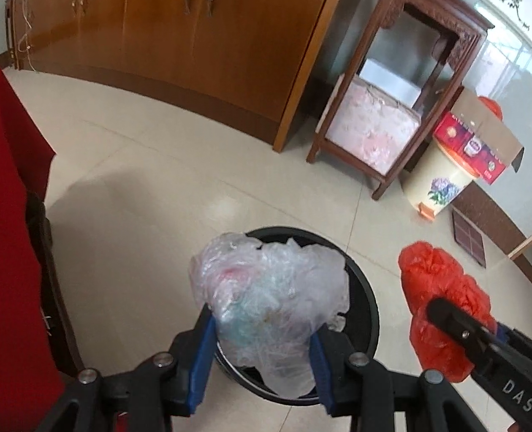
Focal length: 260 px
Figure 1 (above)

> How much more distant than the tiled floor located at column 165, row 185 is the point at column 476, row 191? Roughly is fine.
31 centimeters
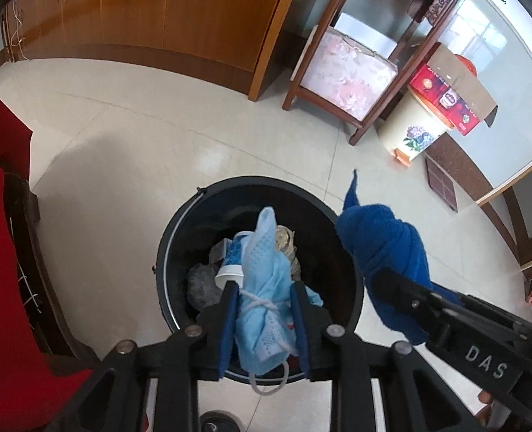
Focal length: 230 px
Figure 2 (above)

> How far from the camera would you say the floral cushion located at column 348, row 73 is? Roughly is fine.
58 centimeters
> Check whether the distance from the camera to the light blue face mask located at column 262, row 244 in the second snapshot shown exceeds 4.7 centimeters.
Yes
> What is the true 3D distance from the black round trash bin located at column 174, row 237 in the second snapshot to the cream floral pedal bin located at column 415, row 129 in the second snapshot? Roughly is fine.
91 centimeters
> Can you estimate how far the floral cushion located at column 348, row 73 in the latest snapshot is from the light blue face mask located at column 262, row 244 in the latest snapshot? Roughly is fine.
71 centimeters
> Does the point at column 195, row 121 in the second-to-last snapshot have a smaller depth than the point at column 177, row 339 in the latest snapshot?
No
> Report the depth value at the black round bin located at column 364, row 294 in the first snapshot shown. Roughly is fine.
35 centimeters
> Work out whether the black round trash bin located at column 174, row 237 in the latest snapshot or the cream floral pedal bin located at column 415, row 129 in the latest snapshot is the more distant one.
The cream floral pedal bin
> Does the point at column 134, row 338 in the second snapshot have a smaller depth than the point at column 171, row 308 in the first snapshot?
Yes
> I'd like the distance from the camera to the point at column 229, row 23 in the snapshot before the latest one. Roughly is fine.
64 centimeters
